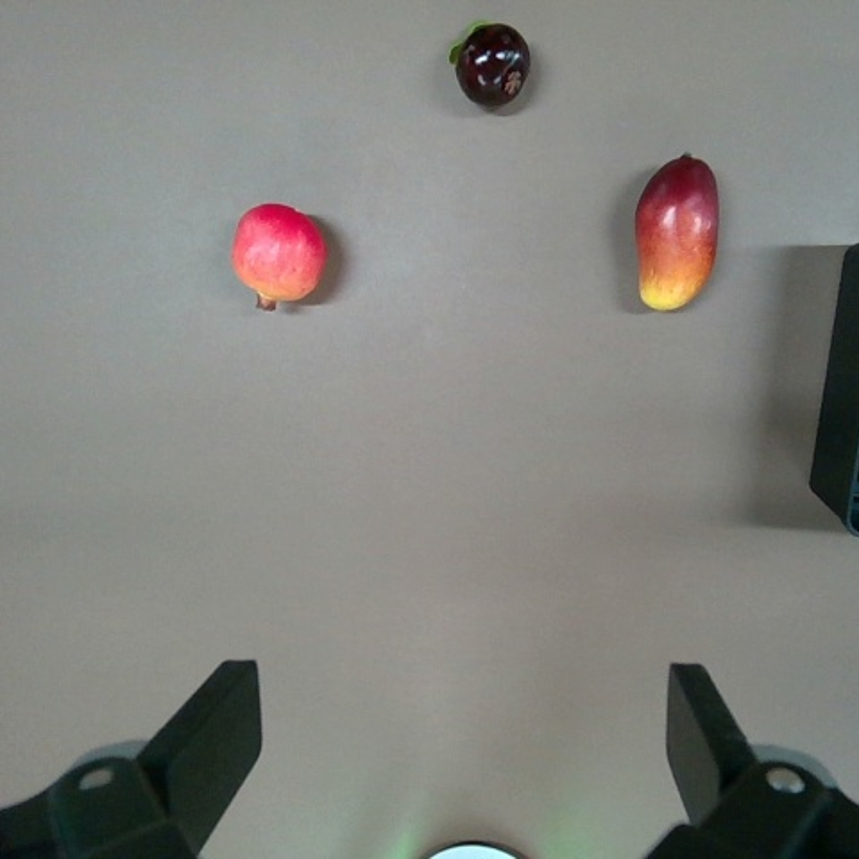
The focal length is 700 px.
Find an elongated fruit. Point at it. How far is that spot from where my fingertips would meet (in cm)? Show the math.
Where the fingertips would meet: at (463, 699), depth ≈ 16.4 cm
Elongated fruit: at (677, 210), depth ≈ 54.3 cm
Forward = object depth - fingertip depth = 54.3 - 16.4 = 37.9 cm
Right of the fingertips ≈ 14.4 cm
Down from the fingertips ≈ -24.1 cm
Distance = sqrt(forward^2 + right^2 + down^2) = sqrt(37.9^2 + 14.4^2 + (-24.1)^2) = 47.2 cm
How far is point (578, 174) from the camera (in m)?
0.596
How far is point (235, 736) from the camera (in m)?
0.138
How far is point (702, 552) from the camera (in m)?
0.648
